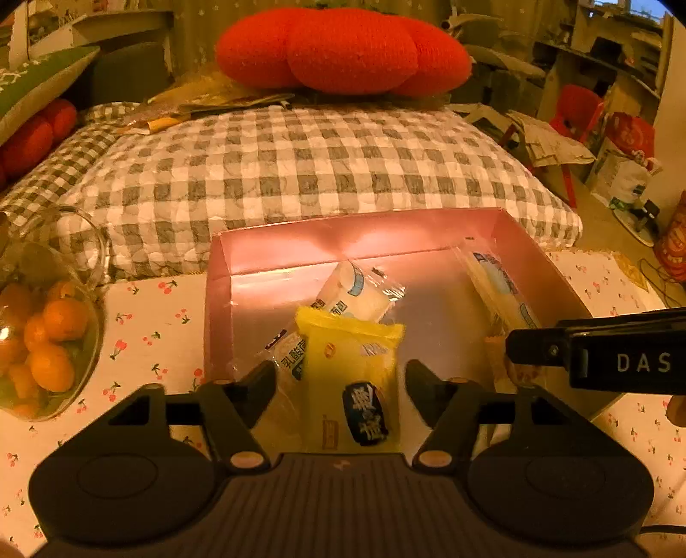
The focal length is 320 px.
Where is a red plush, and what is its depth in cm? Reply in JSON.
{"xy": [344, 51], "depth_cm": 25.8}
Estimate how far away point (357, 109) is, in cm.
33.6
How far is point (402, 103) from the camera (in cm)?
37.2
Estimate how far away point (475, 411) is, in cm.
7.9
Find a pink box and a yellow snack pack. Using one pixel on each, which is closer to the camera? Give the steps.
Pink box: at (268, 270), depth ≈ 25.2 cm
Yellow snack pack: at (348, 372), depth ≈ 14.3 cm
Depths: 14.3 < 25.2
Closer: yellow snack pack
